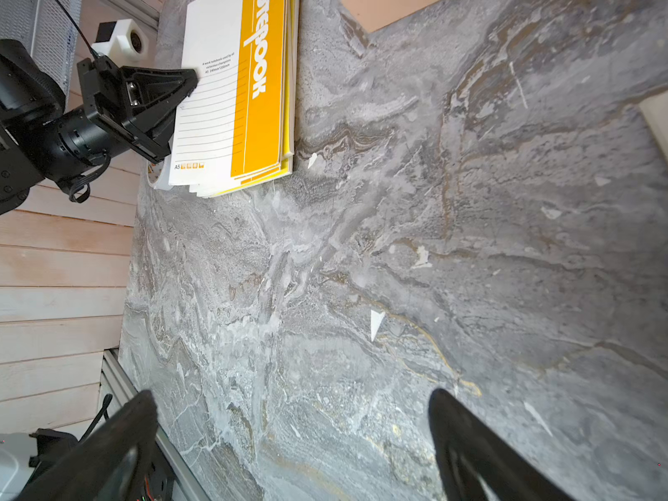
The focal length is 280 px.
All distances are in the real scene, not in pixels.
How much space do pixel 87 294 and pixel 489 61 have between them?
2.386 feet

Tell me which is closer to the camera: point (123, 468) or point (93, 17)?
point (123, 468)

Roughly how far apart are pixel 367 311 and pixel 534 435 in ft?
0.314

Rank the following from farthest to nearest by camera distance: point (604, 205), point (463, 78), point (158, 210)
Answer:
point (158, 210), point (463, 78), point (604, 205)

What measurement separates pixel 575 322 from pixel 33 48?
725 millimetres

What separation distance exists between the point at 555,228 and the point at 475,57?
9.9 cm

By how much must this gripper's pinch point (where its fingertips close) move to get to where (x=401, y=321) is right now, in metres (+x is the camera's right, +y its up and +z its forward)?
(0.053, 0.008, 0.088)

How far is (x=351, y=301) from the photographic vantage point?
0.675ft

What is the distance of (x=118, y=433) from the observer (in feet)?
0.224

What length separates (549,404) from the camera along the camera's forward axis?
141 mm

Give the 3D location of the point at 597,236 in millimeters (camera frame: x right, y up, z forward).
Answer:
(111, 6, 137)

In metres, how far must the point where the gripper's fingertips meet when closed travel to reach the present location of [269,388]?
0.172

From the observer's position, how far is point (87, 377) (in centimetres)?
54.5

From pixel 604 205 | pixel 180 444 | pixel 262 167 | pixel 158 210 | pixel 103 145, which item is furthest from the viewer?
pixel 158 210

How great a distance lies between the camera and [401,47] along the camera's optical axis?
0.199m

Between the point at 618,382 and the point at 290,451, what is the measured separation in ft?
0.673

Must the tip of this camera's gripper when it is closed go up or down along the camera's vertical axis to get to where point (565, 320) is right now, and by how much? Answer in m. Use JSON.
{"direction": "up", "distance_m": 0.021}

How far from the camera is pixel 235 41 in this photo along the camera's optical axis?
27.3 centimetres

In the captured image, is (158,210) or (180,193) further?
(158,210)

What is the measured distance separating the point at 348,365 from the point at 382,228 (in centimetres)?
9.2

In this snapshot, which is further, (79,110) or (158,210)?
(158,210)

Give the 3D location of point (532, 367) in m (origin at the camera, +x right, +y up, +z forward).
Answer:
(0.091, -0.050, 0.145)

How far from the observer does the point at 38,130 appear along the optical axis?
0.802ft

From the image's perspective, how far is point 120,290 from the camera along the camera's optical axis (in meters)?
0.571

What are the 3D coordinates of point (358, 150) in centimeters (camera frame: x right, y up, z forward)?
(1.6, 7.0, 21.3)

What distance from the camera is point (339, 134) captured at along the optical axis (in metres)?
0.225

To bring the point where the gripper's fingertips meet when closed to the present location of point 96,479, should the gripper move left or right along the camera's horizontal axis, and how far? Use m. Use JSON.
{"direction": "left", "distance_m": 0.044}
